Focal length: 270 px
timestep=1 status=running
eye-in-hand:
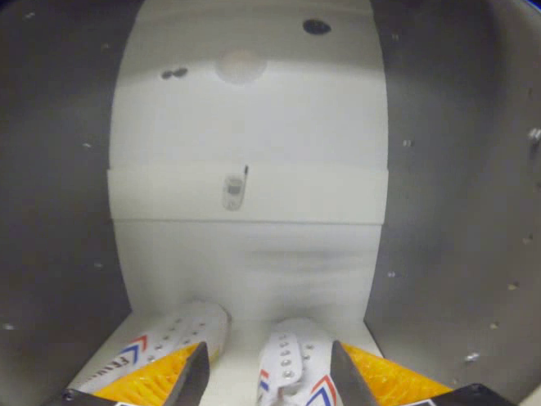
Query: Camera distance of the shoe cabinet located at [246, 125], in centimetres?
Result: 30.0 centimeters
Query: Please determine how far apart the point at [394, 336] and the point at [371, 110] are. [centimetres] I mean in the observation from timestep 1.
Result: 29.8 centimeters
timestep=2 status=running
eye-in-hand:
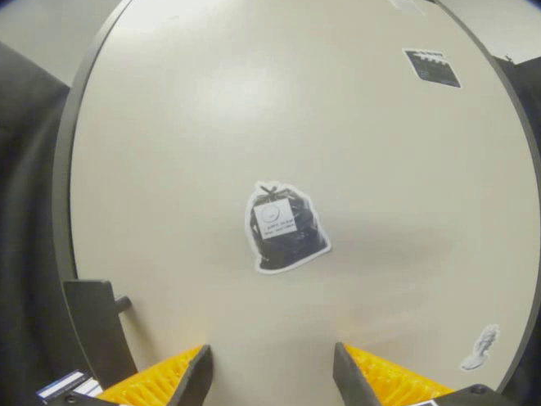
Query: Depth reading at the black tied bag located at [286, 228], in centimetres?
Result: 13.7 centimeters
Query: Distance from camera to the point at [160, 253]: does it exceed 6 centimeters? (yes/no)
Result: yes
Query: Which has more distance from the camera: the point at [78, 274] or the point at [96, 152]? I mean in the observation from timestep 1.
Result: the point at [96, 152]
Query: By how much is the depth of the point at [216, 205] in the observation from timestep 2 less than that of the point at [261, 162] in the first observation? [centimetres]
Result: 16.2 centimeters
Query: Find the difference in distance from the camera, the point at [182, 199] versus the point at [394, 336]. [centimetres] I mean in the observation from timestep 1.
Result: 7.9 centimeters
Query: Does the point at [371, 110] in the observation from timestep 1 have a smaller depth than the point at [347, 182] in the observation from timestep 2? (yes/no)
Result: no
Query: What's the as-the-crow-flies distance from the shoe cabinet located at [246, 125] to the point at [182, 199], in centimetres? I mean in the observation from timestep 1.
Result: 12.3 centimeters
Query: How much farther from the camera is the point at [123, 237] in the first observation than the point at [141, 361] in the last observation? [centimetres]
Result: 18.3 centimeters
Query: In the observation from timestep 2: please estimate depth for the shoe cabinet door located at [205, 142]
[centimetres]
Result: 14.6 centimeters
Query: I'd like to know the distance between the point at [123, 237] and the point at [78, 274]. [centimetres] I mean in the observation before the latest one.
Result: 9.1 centimeters
